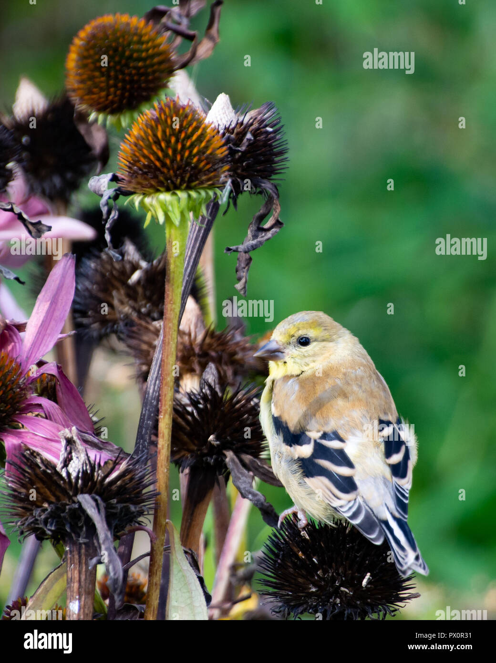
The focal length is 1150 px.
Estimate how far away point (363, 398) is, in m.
0.472
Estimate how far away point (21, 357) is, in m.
0.378
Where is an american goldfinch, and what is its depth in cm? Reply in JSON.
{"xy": [339, 434], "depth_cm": 45.6}
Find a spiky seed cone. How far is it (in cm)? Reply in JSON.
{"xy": [330, 574], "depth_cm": 38.4}
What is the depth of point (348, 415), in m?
0.464
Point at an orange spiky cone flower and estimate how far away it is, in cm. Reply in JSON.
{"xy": [171, 162], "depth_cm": 35.5}
